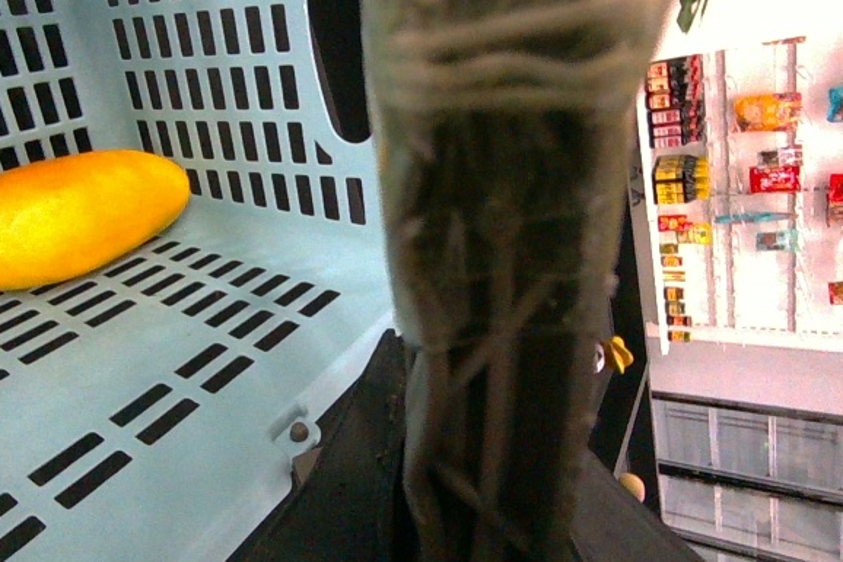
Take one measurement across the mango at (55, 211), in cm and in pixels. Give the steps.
Real size ≈ 5.8 cm
Endpoints: (43, 161), (72, 278)
Apparent size = √((72 − 43)² + (278 − 161)²) = 121 px
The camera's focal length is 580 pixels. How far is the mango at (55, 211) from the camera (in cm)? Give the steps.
Depth = focal length × real size ÷ apparent size = 580 × 5.8 ÷ 121 = 27.8 cm
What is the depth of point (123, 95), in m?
0.325
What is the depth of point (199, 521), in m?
0.155
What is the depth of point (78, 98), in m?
0.324
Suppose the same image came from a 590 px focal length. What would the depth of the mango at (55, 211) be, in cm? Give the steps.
Depth = focal length × real size ÷ apparent size = 590 × 5.8 ÷ 121 = 28.3 cm
